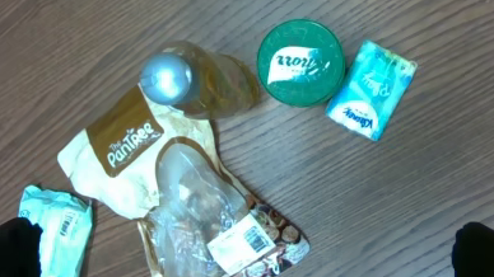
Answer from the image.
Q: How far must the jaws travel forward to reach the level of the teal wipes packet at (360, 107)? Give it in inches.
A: 9.6 inches
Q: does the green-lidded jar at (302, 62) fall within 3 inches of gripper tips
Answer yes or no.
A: no
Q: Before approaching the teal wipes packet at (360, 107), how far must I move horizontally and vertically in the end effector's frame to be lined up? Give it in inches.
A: 3.4 inches to the right, 3.5 inches down
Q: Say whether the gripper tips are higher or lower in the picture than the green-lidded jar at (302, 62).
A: lower
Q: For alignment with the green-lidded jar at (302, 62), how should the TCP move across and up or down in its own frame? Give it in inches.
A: 1.2 inches to the right, 1.4 inches down
